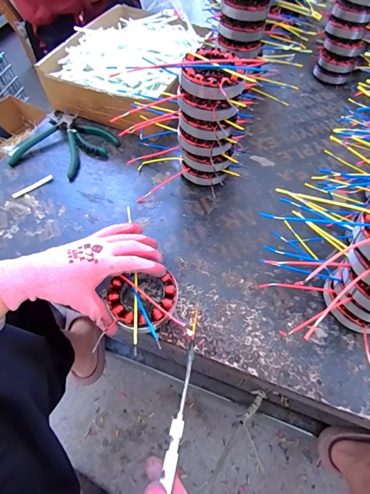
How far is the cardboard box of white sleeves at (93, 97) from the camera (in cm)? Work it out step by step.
Opposite edges: (121, 5), (121, 130)
Physical size ≈ 26.1 cm
Size in pixels = 130 − 5 = 125 px
Focal length ≈ 310 px
Distance = focal length × physical size ÷ size in pixels = 310 × 26.1 ÷ 125 = 64.7 cm
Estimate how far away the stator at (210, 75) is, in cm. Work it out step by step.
Opposite edges: (179, 82), (244, 82)
Physical size ≈ 8.5 cm
Size in pixels = 244 − 179 = 65 px
Distance = focal length × physical size ÷ size in pixels = 310 × 8.5 ÷ 65 = 40.5 cm
